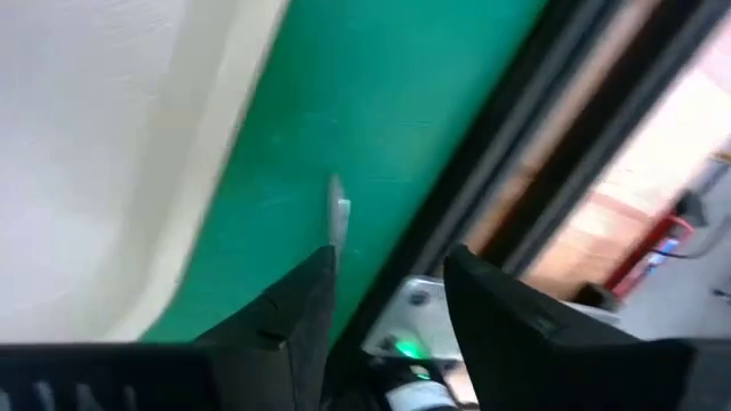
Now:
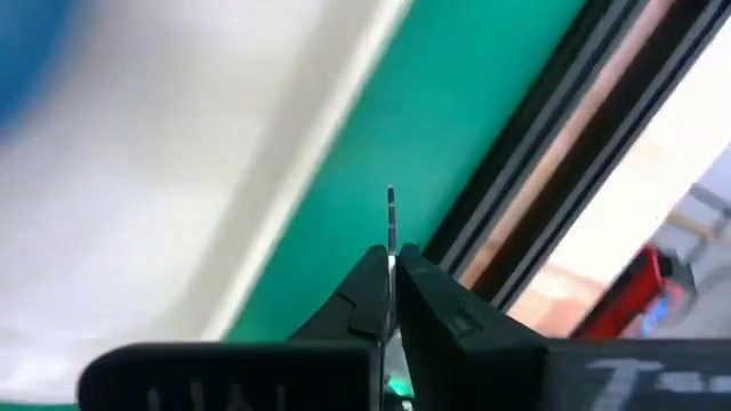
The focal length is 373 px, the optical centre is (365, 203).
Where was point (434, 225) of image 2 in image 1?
[451, 145]
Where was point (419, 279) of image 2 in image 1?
on the gripper
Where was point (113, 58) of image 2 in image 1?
out of view
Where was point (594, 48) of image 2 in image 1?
out of view
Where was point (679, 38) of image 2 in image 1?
out of view
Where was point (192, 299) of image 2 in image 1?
[128, 256]
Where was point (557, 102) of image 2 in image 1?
out of view
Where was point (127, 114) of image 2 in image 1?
out of view
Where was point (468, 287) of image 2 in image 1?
[492, 227]
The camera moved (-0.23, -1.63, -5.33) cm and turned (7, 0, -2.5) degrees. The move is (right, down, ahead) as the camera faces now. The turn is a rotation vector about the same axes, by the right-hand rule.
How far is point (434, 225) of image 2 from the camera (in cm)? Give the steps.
Match in image 1: (451, 145)
Lens distortion: small
With the camera's turn undone = (451, 145) rotated by (-7, 0, 2.5) degrees = (452, 195)
Parallax in y = 195 - 225 = -30 px
Pixels from centre = 195 - 203 = -8 px
Depth = (focal length * move down - pixels from centre * move ahead) / parallax = (373 * (-1.63) - (-8) * (-5.33)) / (-30) = (-607.99 - 42.64) / (-30) = -650.63 / (-30) = 21.7 cm
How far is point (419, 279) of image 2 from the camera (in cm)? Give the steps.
Match in image 1: it moves with the camera, so can't triangulate
Depth by eye ~ 8.0 cm
